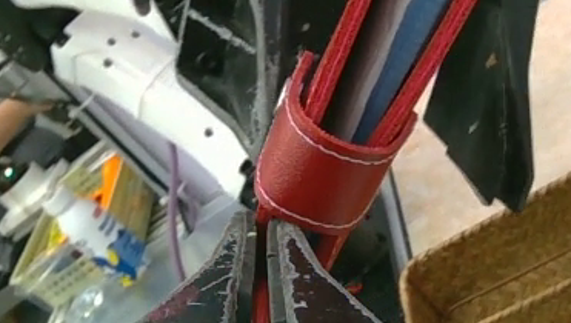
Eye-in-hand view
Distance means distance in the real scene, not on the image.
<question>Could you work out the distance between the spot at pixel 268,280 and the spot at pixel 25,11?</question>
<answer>around 46.9 centimetres</answer>
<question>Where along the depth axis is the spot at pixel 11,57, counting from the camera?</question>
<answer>around 54.6 centimetres</answer>
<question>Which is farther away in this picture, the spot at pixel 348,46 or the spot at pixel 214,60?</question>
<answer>the spot at pixel 214,60</answer>
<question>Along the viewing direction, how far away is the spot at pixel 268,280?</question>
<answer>around 11.3 centimetres</answer>
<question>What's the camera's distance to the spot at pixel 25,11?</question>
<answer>around 51.4 centimetres</answer>
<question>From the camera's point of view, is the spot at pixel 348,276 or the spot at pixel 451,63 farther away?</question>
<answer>the spot at pixel 348,276</answer>
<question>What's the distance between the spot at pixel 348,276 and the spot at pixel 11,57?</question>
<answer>around 33.8 centimetres</answer>
